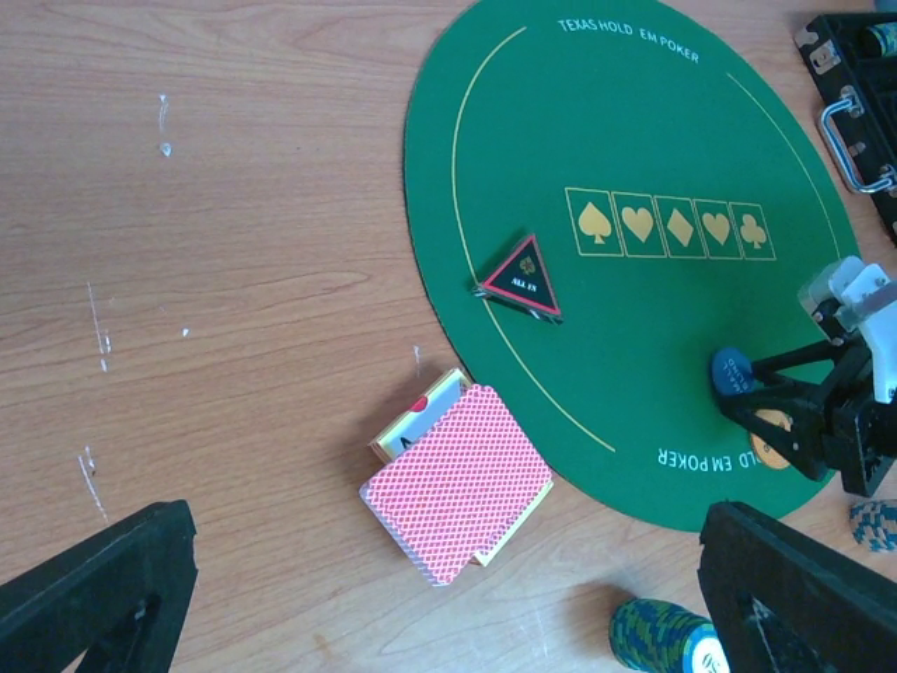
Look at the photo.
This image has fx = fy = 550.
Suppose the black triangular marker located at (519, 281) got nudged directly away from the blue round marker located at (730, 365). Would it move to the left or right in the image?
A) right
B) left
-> B
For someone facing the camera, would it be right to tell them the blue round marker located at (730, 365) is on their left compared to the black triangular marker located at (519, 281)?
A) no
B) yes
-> B
